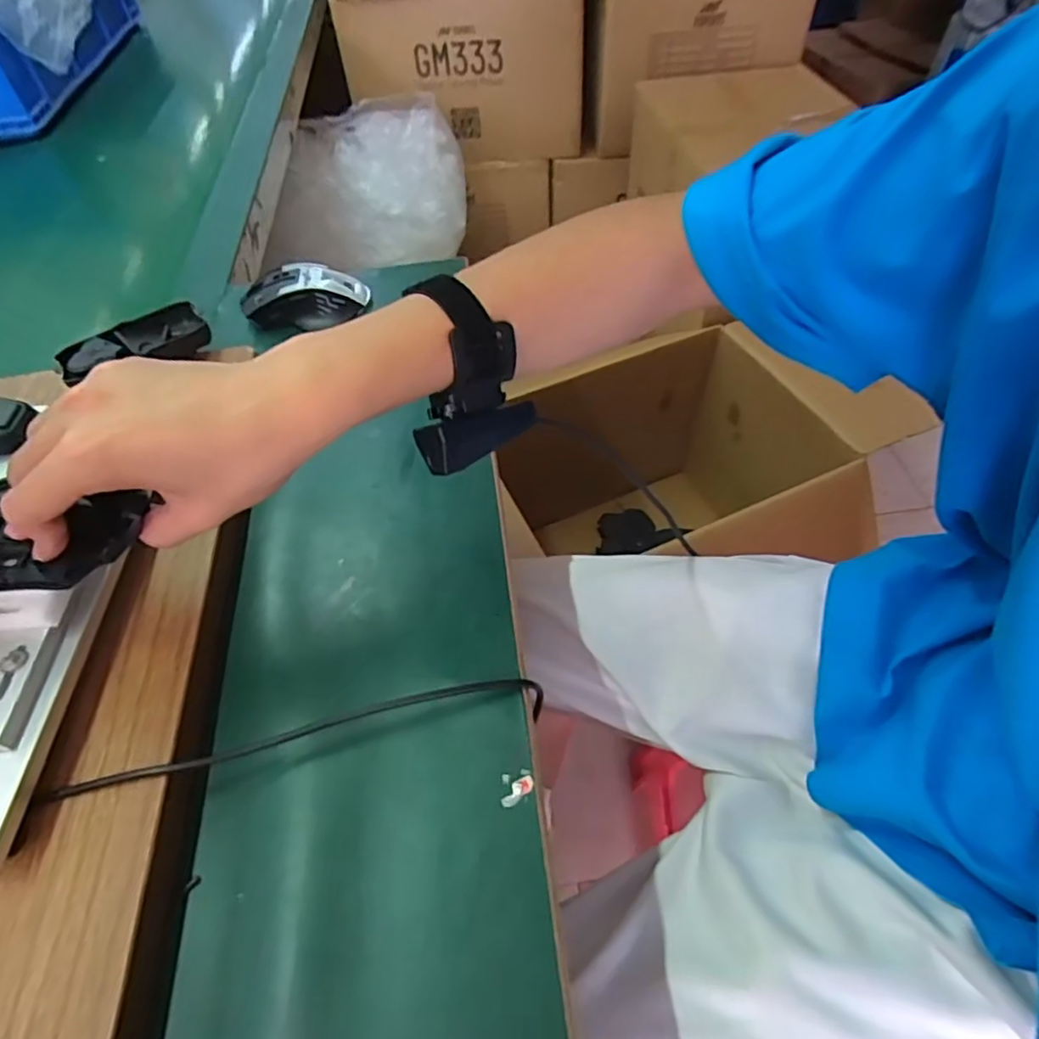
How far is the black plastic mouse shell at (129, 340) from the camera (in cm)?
50.1
